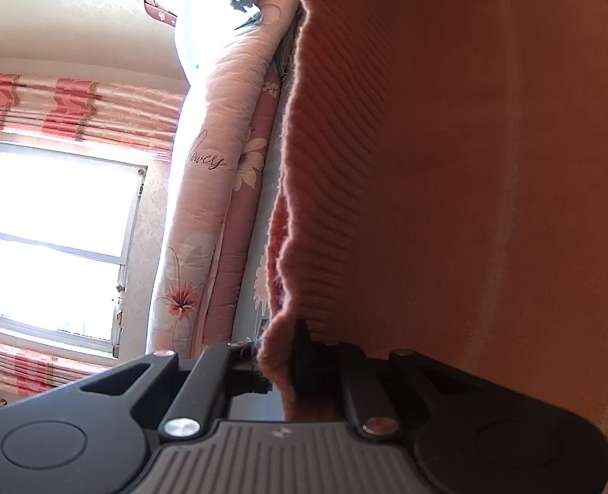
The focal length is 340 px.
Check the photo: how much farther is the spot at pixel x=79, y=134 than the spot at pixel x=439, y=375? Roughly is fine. about 1.7 metres
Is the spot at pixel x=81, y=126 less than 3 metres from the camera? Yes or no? yes
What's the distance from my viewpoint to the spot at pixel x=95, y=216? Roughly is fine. about 2.1 metres
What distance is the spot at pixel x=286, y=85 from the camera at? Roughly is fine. about 0.8 metres
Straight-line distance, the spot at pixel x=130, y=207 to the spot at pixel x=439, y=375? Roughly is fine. about 2.4 metres
